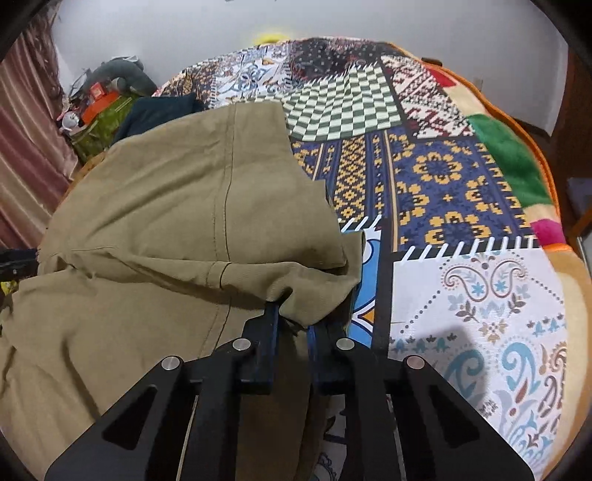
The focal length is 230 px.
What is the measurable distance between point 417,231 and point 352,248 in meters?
0.046

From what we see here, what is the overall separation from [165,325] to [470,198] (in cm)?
22.5

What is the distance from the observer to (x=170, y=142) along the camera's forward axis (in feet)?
0.689

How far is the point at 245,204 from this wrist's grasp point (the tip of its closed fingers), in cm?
7.2

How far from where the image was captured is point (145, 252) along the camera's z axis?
0.481 feet

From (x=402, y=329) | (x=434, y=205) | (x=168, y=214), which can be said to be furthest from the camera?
(x=168, y=214)

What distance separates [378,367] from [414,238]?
9.5cm

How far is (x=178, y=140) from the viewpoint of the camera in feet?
0.695

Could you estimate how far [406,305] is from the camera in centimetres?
10.7

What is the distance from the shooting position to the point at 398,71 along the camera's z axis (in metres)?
0.250

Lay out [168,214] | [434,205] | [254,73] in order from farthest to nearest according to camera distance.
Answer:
[254,73] > [168,214] > [434,205]

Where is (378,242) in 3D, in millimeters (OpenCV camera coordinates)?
(58, -2, 142)

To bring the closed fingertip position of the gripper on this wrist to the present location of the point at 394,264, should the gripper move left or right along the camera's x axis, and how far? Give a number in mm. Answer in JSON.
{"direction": "right", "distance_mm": 61}

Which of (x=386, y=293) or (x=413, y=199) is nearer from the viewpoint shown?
(x=386, y=293)

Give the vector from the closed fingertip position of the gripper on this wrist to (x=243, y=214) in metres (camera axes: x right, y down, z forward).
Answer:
(-0.030, -0.056, 0.013)

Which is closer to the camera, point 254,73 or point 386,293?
point 386,293

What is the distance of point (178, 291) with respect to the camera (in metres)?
0.136

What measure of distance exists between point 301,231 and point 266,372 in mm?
80

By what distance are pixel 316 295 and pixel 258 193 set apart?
0.264 ft

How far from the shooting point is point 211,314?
0.127 meters

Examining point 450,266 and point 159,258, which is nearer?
point 450,266

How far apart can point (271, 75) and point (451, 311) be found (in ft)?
1.683

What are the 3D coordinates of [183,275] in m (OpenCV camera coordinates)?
(-0.065, 0.019, 0.129)

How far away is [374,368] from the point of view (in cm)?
6.3

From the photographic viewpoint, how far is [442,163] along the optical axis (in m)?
0.154

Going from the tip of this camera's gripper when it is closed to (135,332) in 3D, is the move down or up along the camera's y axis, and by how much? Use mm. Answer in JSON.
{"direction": "down", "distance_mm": 22}

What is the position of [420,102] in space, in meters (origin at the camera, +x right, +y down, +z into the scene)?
(0.161, -0.175, 0.206)
